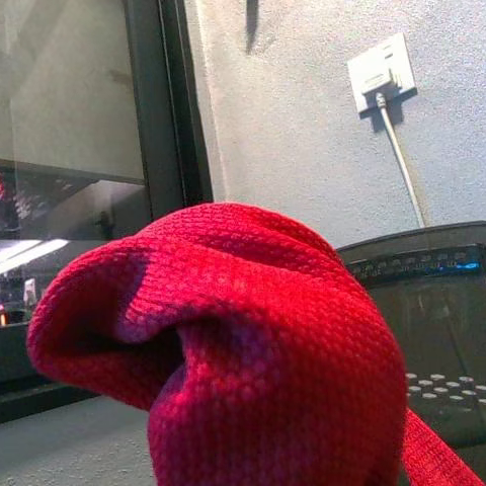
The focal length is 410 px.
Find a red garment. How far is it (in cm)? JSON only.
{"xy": [220, 377], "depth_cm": 6.3}
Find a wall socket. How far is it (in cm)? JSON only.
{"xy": [387, 61], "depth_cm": 57.3}
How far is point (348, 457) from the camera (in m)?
0.063
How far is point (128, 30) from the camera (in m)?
0.785
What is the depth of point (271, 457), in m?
0.062
